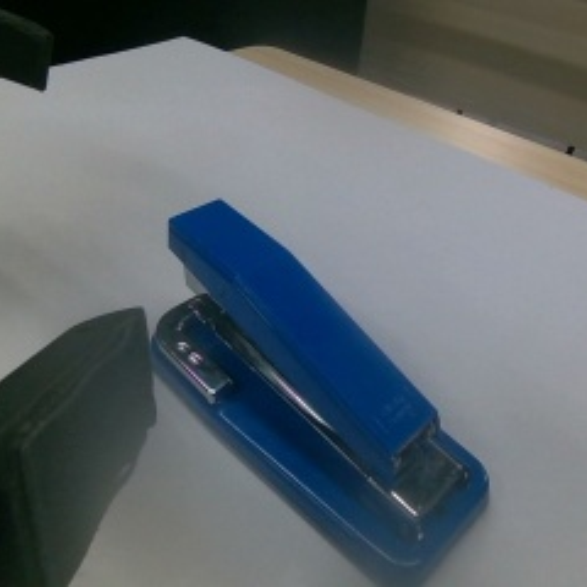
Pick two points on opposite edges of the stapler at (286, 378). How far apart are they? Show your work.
Real size ≈ 13.0 cm
Edge pixels: (186, 273), (449, 549)
Size in the image = √((449 - 186)² + (549 - 273)²) = 381 px
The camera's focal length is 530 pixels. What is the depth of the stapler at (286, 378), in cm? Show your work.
Depth = focal length × real size / size in the image = 530 × 13.0 / 381 = 18.1 cm
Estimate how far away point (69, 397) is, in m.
0.064
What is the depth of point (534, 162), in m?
0.410
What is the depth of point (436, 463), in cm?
16.6
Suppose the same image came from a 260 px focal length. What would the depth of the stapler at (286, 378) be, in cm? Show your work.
Depth = focal length × real size / size in the image = 260 × 13.0 / 381 = 8.9 cm
